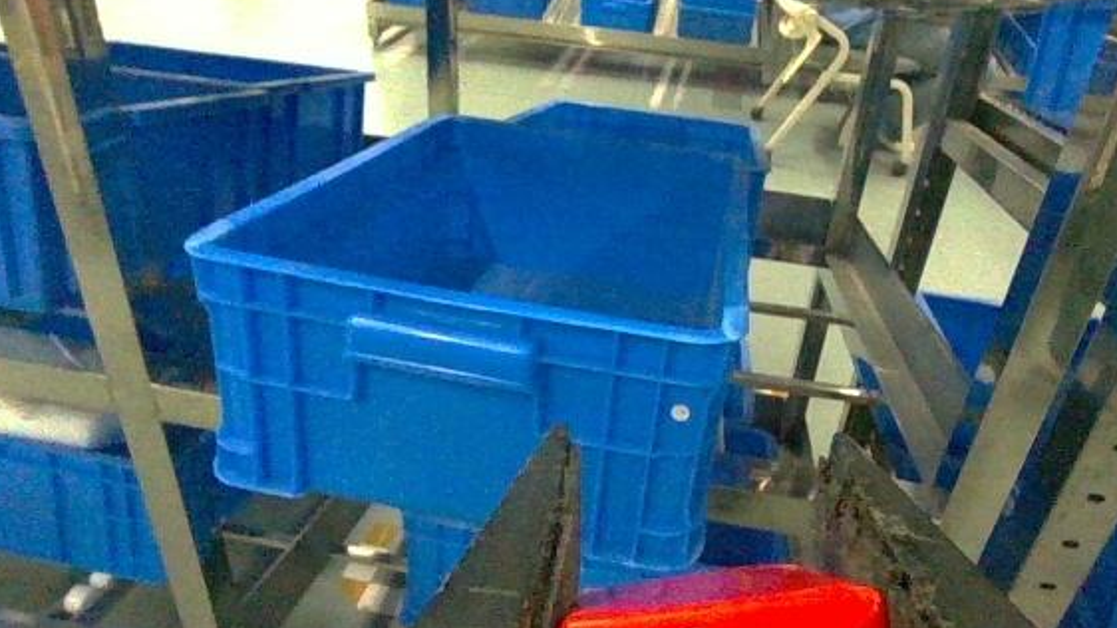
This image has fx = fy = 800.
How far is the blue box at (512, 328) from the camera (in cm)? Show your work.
True size ≈ 31.6 cm
Edges: (193, 267), (726, 370)
Size in the image = sqrt((726 - 193)^2 + (370 - 267)^2) = 543 px
Depth = focal length * true size / size in the image = 800 * 31.6 / 543 = 46.6 cm
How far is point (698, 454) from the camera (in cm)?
45.4
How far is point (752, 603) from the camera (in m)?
0.07
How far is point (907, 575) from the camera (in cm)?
7.2
